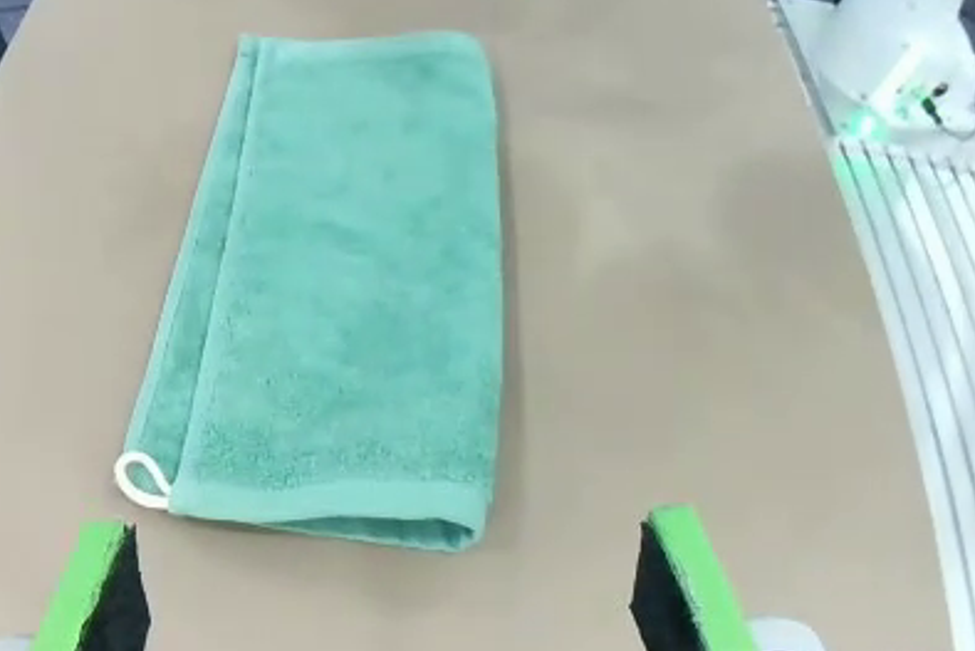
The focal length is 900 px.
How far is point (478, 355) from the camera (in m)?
0.448
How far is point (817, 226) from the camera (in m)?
0.554
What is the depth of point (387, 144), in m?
0.556
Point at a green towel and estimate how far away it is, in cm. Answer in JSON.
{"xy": [322, 384], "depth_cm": 44.5}
